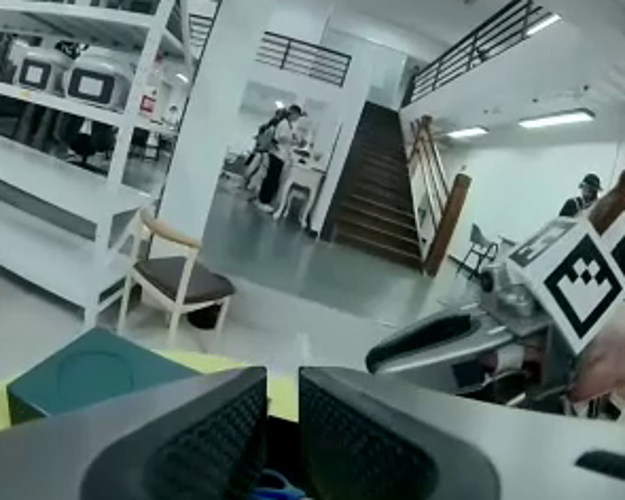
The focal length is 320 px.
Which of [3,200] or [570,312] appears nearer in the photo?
[570,312]

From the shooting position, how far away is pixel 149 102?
1.249m

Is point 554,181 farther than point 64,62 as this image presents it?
Yes

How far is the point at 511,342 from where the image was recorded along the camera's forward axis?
8.23 inches

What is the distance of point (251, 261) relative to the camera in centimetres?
220.7

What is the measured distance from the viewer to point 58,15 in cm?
93.4

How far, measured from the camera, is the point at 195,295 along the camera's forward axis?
124.3cm

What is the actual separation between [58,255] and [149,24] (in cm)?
130.7

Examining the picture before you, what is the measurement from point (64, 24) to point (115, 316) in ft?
5.276

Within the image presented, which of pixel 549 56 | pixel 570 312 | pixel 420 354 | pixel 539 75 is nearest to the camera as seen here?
pixel 570 312

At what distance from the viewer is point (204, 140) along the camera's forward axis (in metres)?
1.552

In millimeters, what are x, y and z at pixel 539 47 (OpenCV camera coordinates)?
(2211, -1850, 2372)

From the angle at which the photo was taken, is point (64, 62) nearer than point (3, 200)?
Yes

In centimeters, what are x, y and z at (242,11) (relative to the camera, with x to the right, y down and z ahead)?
(-35.1, -123.4, 137.1)

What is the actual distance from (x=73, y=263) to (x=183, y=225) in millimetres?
650

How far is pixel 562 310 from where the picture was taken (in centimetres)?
18.5

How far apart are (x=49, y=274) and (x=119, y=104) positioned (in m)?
0.905

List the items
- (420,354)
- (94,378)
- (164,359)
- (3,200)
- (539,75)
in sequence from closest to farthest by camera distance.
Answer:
(420,354) < (94,378) < (164,359) < (3,200) < (539,75)

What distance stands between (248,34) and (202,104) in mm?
456

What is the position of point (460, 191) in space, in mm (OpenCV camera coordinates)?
(1778, -664, 3631)

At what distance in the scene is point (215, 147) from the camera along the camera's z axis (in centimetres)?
159.3

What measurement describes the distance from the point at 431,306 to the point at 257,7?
2.497 metres

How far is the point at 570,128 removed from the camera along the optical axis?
3277 mm
